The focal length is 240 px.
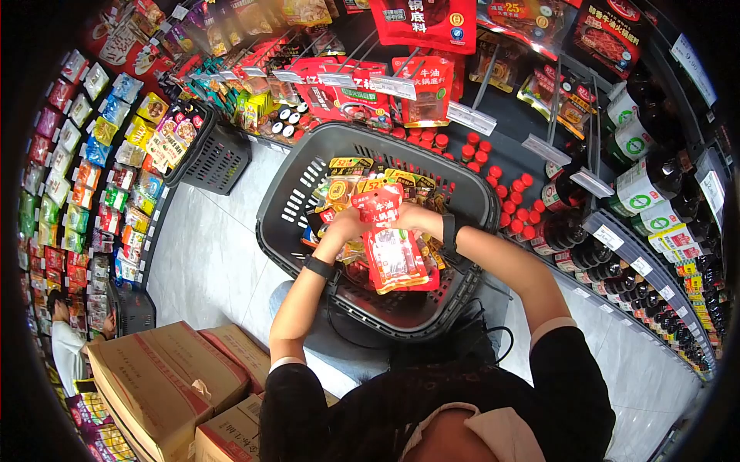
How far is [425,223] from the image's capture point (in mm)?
421

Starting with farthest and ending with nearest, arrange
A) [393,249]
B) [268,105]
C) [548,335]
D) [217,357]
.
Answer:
[268,105], [217,357], [393,249], [548,335]

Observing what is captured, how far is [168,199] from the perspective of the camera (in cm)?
123.3

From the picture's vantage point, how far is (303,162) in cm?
58.8

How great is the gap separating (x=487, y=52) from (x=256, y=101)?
102.2cm

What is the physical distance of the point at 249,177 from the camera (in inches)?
44.37

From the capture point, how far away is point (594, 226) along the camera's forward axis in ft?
1.169

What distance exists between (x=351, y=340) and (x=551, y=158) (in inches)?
20.11

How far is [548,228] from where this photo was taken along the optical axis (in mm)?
546

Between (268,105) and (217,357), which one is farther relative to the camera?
(268,105)

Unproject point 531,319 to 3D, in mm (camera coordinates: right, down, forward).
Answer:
(207, 114, 259)

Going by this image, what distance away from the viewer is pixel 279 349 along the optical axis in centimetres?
32.3

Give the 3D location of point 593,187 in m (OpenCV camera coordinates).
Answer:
(0.364, -0.082, 0.274)

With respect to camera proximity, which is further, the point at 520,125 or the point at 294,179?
the point at 520,125

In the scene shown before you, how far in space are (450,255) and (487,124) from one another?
0.237 m

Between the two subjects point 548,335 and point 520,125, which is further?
point 520,125

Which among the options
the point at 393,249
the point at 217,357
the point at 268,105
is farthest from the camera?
the point at 268,105

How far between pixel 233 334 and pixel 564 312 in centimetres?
118.6

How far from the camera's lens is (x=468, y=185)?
1.581 feet

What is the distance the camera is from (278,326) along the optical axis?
1.163ft

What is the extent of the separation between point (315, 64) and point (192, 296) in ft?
4.728

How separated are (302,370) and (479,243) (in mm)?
325

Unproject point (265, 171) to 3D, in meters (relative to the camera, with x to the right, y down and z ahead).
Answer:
(-0.595, -0.335, 1.110)
